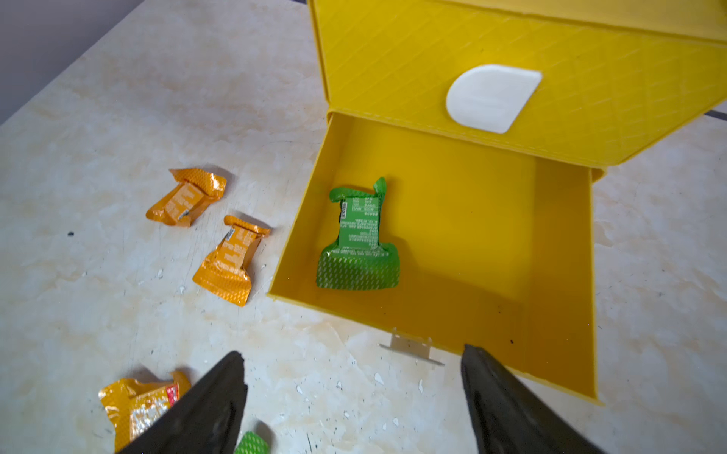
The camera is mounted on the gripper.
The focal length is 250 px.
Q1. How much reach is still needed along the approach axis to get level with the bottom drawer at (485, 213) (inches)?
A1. 5.5 inches.

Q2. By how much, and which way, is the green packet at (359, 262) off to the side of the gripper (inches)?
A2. Right by 0.1 inches.

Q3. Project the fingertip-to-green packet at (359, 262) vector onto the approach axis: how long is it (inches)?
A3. 4.0 inches.

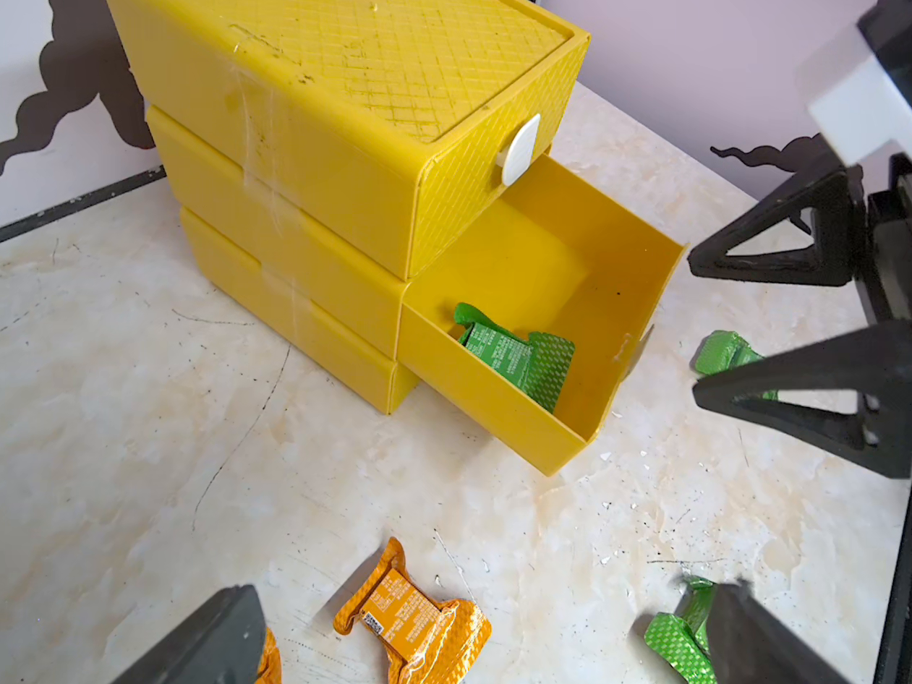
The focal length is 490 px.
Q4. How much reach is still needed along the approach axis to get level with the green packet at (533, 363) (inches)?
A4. 8.5 inches.

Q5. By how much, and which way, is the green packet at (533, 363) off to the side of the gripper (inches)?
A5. Right by 1.5 inches.

